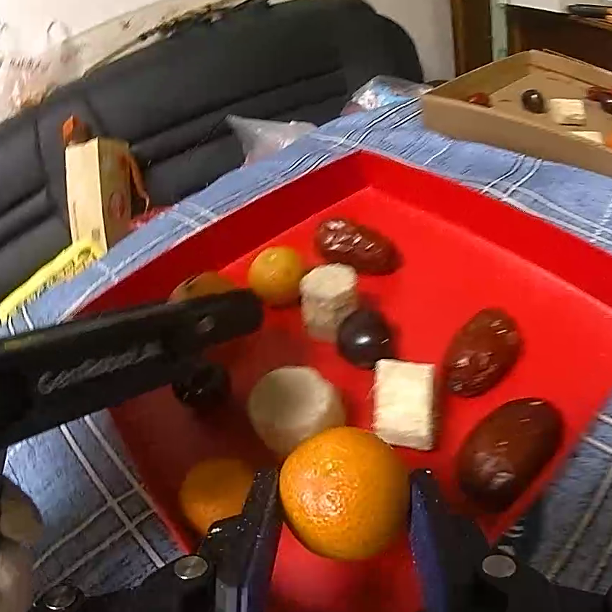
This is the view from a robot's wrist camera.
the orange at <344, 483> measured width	33mm
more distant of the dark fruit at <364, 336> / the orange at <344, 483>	the dark fruit
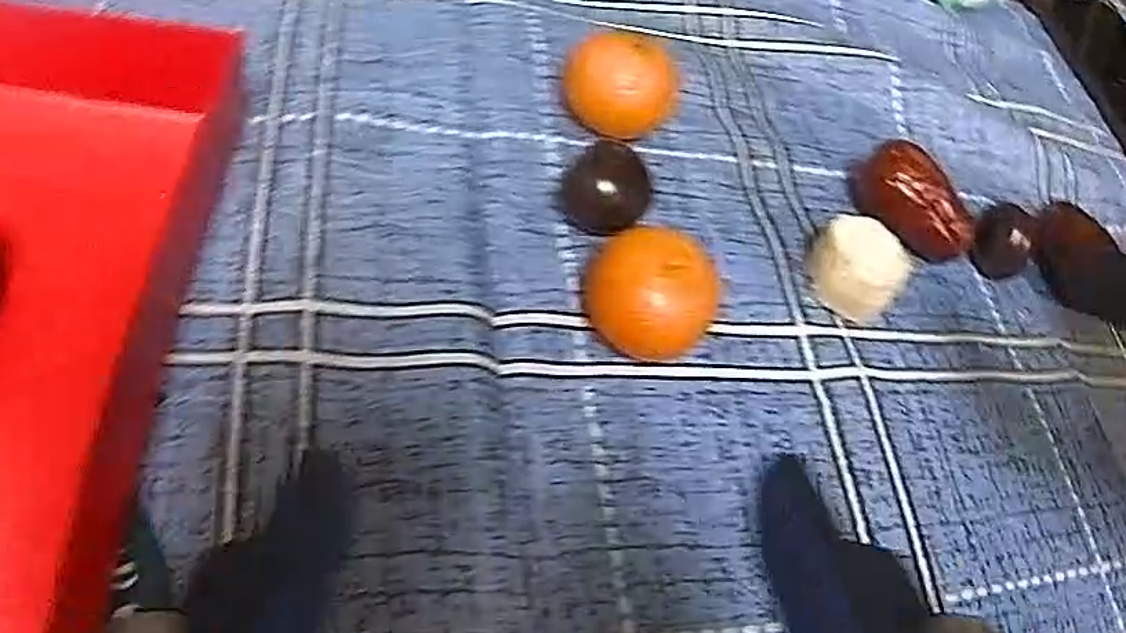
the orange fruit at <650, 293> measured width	33mm
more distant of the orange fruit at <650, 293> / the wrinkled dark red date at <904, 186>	the wrinkled dark red date
